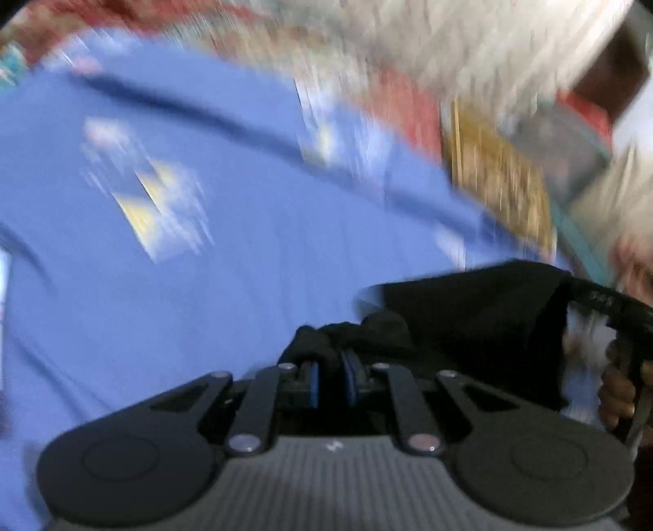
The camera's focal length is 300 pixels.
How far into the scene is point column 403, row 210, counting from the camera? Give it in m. 0.534 m
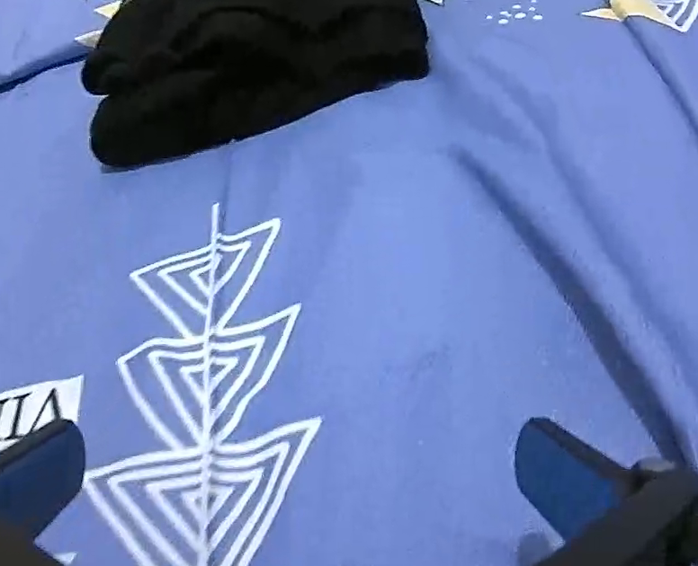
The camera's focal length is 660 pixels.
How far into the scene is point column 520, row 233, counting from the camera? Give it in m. 0.260 m
